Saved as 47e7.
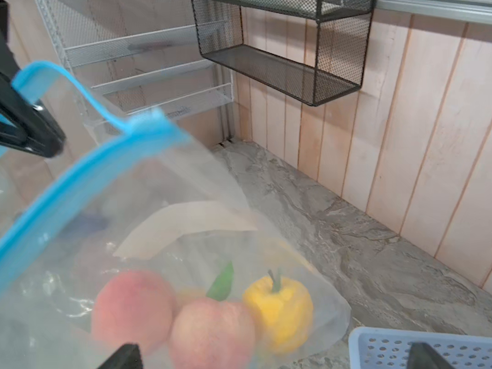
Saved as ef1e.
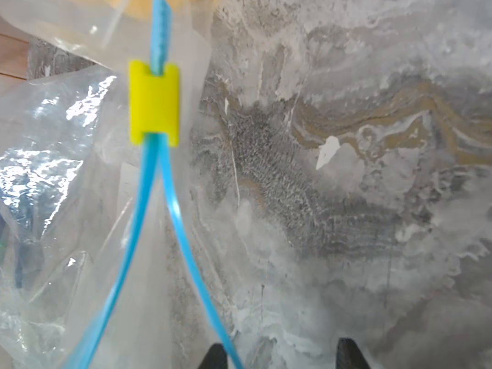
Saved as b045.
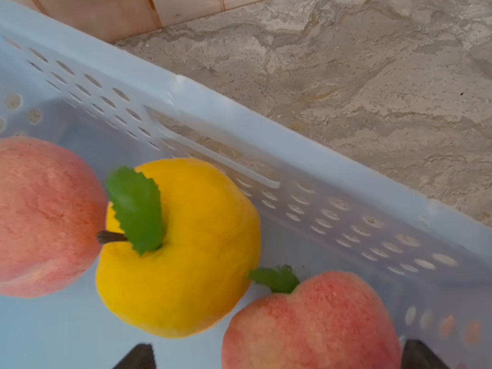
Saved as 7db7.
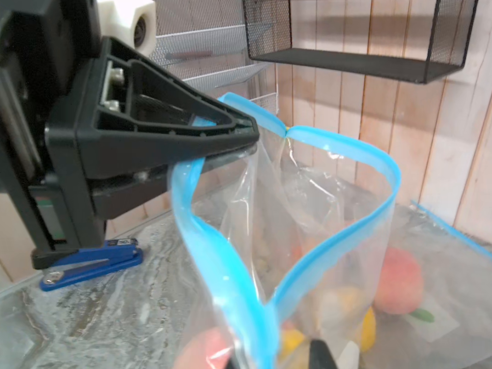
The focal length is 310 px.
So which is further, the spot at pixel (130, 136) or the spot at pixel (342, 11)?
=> the spot at pixel (342, 11)
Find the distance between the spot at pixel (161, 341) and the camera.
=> 40.9 cm
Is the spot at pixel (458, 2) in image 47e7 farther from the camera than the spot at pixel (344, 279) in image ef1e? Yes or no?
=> yes
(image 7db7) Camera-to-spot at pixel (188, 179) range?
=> 13.1 cm
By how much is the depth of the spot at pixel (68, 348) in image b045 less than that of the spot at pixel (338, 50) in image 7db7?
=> 39.7 cm
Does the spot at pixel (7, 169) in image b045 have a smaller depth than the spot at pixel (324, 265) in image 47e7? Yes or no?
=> yes
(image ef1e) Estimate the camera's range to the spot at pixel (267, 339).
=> 13.4 cm
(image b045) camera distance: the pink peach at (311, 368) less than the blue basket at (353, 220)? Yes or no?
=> yes
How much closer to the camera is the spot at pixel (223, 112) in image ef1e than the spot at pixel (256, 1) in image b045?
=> 7.8 cm
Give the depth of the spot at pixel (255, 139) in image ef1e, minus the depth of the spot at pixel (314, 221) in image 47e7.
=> -47.3 cm
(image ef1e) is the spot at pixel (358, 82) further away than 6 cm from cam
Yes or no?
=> yes
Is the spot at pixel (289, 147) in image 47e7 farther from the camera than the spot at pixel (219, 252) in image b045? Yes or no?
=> yes
